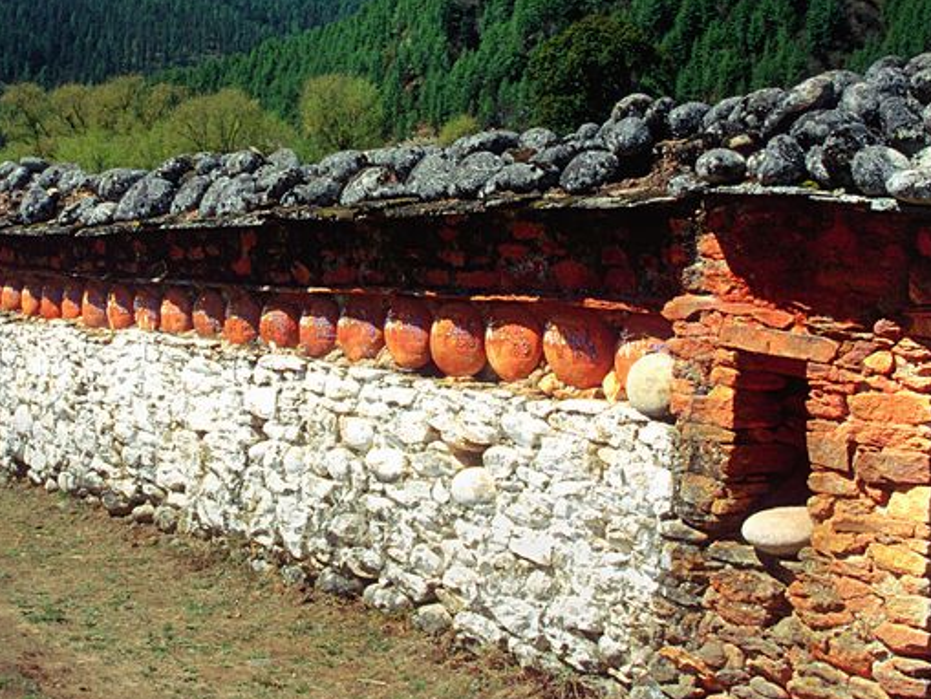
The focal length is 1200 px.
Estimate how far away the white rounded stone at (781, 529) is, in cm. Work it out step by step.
Endpoints: (740, 532), (812, 532)
True size: about 27.5 cm
Size in pixels = 812 - 740 = 72 px
Distance from the camera = focal length * true size / size in pixels = 1200 * 27.5 / 72 = 458.3 cm
